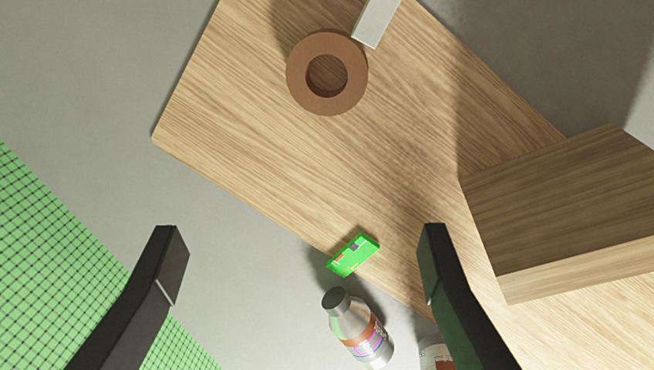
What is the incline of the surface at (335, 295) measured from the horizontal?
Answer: 90°
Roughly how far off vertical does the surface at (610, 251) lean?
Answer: 89°
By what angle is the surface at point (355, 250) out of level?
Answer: 0°
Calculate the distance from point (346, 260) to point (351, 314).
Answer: 5.8 cm
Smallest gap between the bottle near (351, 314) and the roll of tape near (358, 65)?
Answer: 19.6 cm
